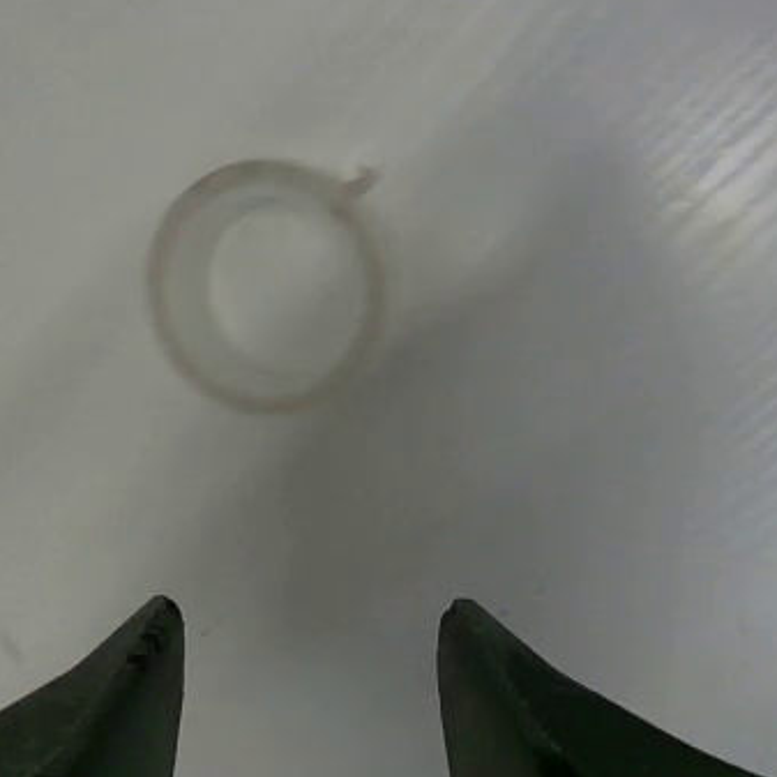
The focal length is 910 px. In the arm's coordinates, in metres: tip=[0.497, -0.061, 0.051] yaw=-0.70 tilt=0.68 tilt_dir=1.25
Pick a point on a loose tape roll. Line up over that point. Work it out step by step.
Loose tape roll: pixel (263, 284)
Going straight down, the gripper lands at: (390, 520)
Gap right in the image: about -0.028 m
Gap up in the image: about 0.054 m
Image right, in the arm's axes = (cos(yaw), sin(yaw)) = (cos(-0.70), sin(-0.70)) = (0.765, -0.644)
Image up, in the arm's axes = (-sin(yaw), cos(yaw)) = (0.644, 0.765)
Move = gap right * image right + gap up * image up = -0.028 * (0.765, -0.644) + 0.054 * (0.644, 0.765) = (0.013, 0.059) m
New position = tip + move = (0.497, -0.061) + (0.013, 0.059) = (0.510, -0.002) m
Distance to move = sqrt(0.013^2 + 0.059^2) = 0.060 m
Lined up before the move (within 0.02 m)? 0.060 >= 0.02, so no
